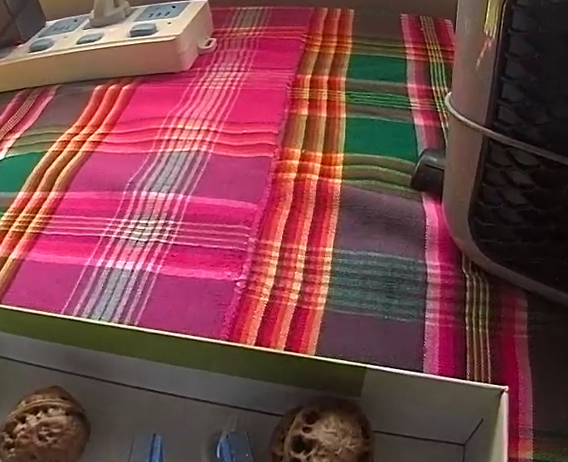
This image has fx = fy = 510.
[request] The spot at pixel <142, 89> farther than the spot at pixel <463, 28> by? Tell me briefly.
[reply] My estimate is 157 mm.
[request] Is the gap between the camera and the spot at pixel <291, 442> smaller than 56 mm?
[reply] No
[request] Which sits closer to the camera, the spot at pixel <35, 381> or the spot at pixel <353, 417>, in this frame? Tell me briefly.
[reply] The spot at pixel <353, 417>, I think.
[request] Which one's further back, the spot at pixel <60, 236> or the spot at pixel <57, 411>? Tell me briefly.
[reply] The spot at pixel <60, 236>, I'd say.
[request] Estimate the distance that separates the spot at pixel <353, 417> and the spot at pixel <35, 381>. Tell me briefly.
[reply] Roughly 111 mm.
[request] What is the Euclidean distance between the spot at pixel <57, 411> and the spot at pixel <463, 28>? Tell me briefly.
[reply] Just about 168 mm.
